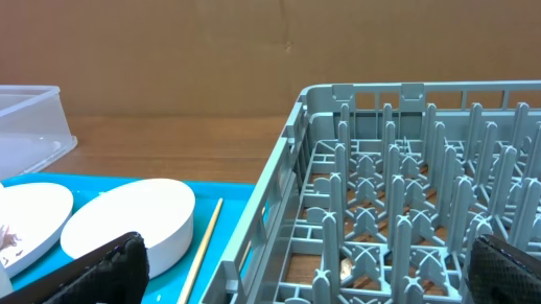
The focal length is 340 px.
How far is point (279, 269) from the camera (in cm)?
29.2
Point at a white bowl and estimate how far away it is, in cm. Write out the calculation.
Pixel: (146, 207)
Endpoints: (81, 208), (191, 235)
Apparent size = √((191 − 81)² + (235 − 208)²) = 113 px
Actual size ≈ 11.9 cm
Depth = focal length × actual size ÷ apparent size = 340 × 11.9 ÷ 113 = 35.8 cm
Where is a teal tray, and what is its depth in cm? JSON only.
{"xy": [86, 186], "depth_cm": 46.4}
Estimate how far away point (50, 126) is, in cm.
54.4
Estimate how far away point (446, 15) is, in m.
0.529
